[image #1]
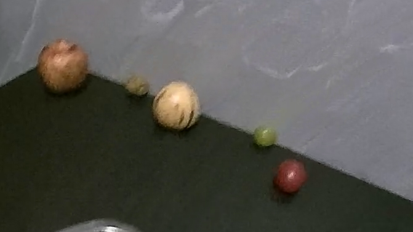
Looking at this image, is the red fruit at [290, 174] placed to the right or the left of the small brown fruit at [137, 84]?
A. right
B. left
A
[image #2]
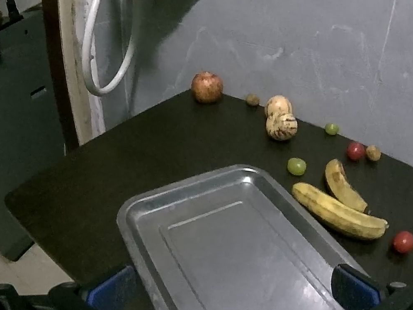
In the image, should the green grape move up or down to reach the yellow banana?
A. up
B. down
B
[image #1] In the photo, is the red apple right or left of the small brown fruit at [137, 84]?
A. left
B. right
A
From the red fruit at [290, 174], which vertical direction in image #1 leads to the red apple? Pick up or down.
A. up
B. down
A
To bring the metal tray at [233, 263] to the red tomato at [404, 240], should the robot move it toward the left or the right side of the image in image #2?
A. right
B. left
A
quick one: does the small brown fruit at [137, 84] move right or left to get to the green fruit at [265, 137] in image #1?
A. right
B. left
A
